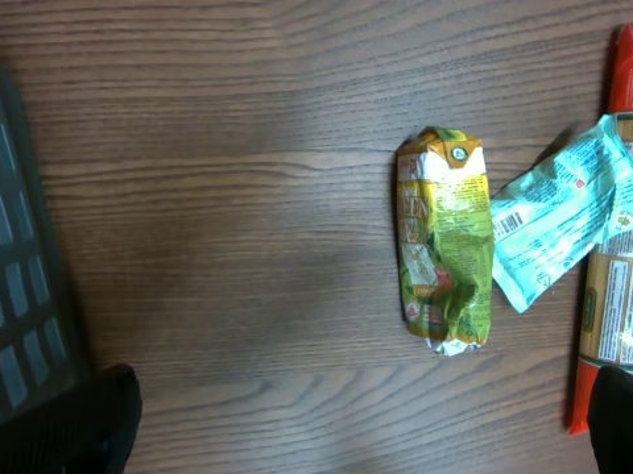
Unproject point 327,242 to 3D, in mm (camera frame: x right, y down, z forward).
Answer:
(9, 4, 305)

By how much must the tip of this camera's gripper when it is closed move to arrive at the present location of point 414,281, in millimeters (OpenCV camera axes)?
(60, -4, 196)

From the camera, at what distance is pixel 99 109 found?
28.8 cm

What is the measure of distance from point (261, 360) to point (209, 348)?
0.125 ft

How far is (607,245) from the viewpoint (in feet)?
0.947

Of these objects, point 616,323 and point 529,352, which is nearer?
point 616,323

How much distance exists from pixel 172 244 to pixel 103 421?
8.80 inches

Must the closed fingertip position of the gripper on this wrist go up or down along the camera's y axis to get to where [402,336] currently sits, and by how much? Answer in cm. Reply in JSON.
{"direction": "down", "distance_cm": 4.1}

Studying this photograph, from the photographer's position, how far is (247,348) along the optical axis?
0.313m

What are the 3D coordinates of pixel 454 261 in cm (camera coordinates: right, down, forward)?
(8.5, 1.5, 25.6)

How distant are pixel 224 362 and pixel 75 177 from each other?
159mm

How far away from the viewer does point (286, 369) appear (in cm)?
31.7

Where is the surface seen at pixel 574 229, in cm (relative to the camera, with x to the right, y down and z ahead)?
(17.7, -0.5, 27.7)

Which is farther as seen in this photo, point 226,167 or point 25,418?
point 226,167

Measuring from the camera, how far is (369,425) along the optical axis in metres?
0.326

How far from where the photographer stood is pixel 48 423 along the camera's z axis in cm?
7.4

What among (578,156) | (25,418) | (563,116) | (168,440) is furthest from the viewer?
(168,440)

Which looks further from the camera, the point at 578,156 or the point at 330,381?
the point at 330,381

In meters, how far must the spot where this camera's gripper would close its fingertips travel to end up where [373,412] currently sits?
0.253

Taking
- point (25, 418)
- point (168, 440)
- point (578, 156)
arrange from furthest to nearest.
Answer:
point (168, 440) > point (578, 156) > point (25, 418)

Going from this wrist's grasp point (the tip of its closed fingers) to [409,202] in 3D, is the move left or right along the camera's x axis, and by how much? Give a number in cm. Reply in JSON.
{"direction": "right", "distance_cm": 5.2}

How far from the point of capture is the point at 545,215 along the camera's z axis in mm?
281

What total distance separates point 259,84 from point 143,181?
0.328ft

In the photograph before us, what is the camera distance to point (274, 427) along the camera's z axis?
323 millimetres

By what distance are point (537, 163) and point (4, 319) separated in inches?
13.14

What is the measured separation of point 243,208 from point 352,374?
14.6cm

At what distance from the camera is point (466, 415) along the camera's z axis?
0.328 meters
